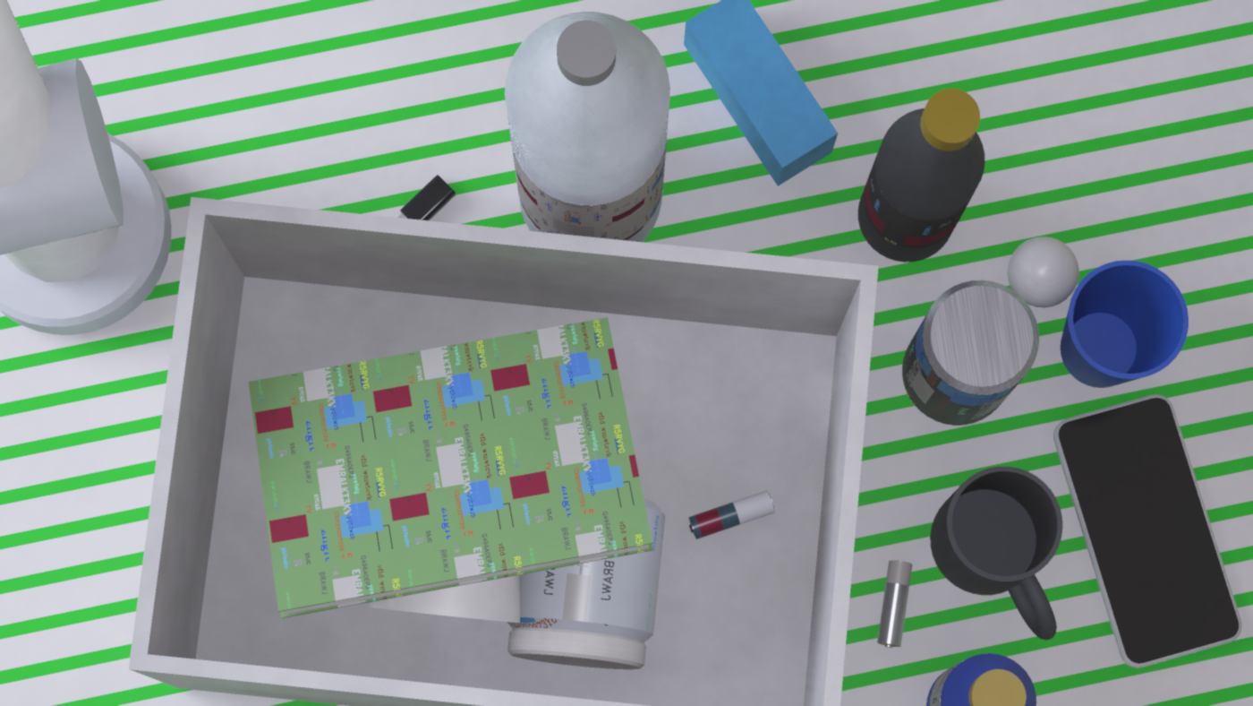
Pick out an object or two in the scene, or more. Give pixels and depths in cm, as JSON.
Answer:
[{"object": "can", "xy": [970, 352], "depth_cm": 156.2}, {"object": "cup", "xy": [1123, 324], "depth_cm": 168.5}]

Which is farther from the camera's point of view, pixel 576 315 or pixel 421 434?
pixel 576 315

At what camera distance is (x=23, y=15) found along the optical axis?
1720 millimetres

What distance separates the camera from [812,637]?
5.341ft

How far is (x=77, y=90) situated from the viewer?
148.4 centimetres

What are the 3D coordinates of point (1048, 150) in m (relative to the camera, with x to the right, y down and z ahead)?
(0.260, -0.124, 1.709)

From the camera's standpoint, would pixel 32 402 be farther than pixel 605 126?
Yes

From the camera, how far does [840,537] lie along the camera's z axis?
1.49 m

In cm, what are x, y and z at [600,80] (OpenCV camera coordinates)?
(-1.3, -13.8, 140.5)

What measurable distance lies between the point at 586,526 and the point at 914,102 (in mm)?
381

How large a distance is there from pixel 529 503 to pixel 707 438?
0.631 ft

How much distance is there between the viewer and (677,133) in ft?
5.61

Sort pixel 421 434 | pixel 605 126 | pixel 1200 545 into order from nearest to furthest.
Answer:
pixel 605 126, pixel 421 434, pixel 1200 545

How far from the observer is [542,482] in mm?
1518

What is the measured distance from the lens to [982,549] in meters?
1.66

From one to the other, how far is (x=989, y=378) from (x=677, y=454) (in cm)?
21.1

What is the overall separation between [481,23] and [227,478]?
322 millimetres

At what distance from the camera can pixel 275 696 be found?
1.62 metres
